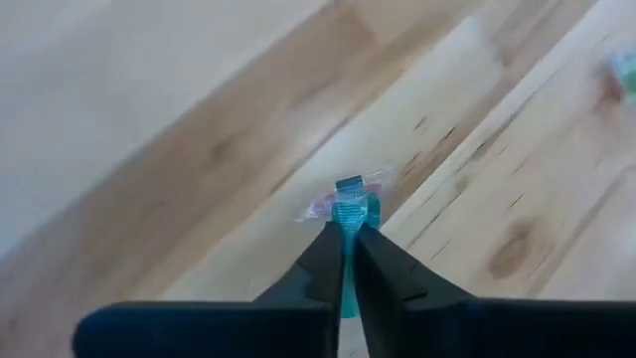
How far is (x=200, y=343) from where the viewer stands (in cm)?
3.6

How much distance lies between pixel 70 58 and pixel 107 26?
16 millimetres

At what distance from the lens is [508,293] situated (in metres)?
0.169

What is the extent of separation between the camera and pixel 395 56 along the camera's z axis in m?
0.144

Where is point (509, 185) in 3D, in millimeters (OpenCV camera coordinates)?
(99, 2, 167)

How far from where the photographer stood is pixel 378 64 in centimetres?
14.1

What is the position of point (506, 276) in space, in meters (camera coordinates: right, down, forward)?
(0.098, 0.050, 0.168)

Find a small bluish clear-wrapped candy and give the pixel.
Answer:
(348, 203)

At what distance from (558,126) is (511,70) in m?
0.045

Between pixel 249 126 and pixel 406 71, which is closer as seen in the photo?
pixel 249 126

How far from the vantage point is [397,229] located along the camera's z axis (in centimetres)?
14.6

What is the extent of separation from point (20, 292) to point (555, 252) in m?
0.241

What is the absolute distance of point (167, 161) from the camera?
0.116 metres

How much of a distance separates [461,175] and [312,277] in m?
0.117

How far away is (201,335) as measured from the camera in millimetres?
36

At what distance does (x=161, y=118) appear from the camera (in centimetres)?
11.5

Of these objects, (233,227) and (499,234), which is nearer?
(233,227)

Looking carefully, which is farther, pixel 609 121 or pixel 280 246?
pixel 609 121
